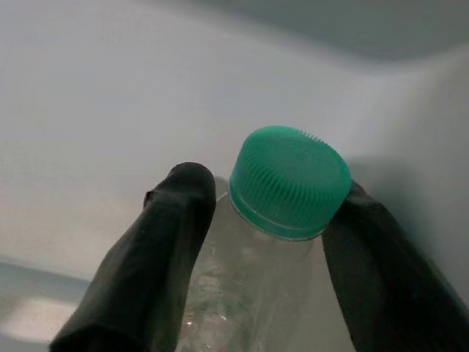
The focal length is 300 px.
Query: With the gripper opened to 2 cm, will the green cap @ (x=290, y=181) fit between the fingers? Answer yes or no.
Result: no
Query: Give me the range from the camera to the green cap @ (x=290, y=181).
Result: 7.4 cm
